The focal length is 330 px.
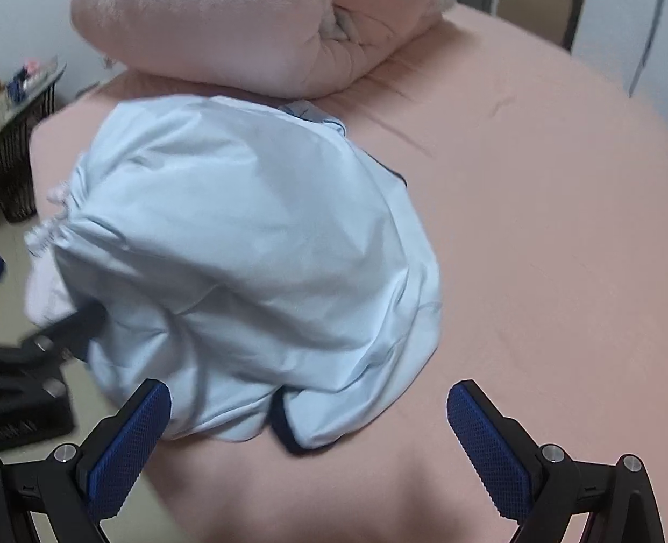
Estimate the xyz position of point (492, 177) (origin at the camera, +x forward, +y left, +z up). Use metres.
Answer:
(0.337, -0.181, 0.108)

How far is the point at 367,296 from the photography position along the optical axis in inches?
8.05

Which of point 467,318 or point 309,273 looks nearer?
point 309,273

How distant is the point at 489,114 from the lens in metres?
0.419

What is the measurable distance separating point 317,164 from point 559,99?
1.994 feet

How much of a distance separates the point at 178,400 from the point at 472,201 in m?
0.311

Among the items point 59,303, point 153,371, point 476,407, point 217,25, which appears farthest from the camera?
point 217,25

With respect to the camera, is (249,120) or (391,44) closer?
(249,120)

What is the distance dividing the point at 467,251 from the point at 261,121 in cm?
20.1

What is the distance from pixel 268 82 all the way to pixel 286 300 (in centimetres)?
31.9

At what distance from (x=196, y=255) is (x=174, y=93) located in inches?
18.26

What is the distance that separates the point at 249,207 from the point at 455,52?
0.678 m

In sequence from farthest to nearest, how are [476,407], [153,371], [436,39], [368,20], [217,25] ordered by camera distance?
[436,39], [368,20], [217,25], [153,371], [476,407]

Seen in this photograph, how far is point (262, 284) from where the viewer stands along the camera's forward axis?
159 millimetres

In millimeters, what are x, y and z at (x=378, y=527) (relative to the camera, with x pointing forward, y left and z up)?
(163, -31, -160)

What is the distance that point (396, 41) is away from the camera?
48.8 cm

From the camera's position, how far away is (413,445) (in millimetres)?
193

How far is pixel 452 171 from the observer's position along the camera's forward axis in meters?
0.339

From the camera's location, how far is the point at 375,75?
47.7 cm

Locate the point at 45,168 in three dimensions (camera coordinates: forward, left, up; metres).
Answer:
(0.368, 0.459, 0.176)

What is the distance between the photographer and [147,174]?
13.9 cm

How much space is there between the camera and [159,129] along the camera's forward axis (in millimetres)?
149

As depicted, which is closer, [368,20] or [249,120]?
[249,120]
